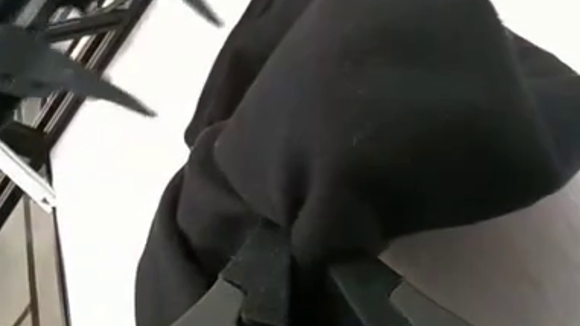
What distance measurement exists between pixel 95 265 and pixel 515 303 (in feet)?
1.318

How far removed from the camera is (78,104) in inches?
26.34

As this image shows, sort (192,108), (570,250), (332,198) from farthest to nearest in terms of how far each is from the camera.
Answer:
(192,108), (570,250), (332,198)

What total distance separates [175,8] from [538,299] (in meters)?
0.484

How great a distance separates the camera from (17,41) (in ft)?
0.712

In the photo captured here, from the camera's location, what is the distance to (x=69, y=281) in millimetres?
517

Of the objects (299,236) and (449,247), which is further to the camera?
(449,247)

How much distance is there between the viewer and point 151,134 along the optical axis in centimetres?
50.3

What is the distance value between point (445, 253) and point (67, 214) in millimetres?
473

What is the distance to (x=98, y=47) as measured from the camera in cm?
65.8

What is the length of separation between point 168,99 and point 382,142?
0.436 m

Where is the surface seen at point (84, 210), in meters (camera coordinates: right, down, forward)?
(-0.237, 0.055, 0.549)

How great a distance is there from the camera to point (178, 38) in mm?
535

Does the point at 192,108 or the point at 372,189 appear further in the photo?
the point at 192,108

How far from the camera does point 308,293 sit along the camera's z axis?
0.088 metres

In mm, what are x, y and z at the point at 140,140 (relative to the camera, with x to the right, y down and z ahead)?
(-161, -24, 517)

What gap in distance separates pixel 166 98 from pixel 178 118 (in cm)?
4.2

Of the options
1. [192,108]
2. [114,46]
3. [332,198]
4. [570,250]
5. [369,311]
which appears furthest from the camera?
[114,46]

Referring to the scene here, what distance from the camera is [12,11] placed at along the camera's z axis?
0.722 ft

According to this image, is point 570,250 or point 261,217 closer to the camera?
point 261,217

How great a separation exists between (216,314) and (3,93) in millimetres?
231

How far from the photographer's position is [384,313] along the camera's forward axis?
6.6 cm

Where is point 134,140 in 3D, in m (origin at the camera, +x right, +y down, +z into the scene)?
(-0.170, -0.024, 0.525)
